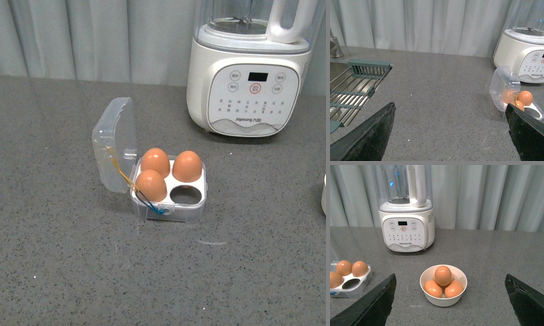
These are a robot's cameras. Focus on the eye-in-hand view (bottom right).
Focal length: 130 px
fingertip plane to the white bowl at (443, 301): 12.4 cm
